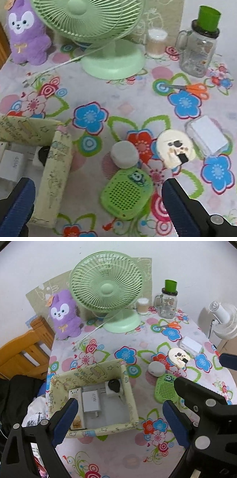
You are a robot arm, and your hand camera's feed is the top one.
### Do you know how wide the white puck at x=125, y=155 is?
4.6 cm.

### Which one is deeper in the image, the white puck at x=125, y=155 or the yellow patterned box at x=53, y=175?
The white puck.

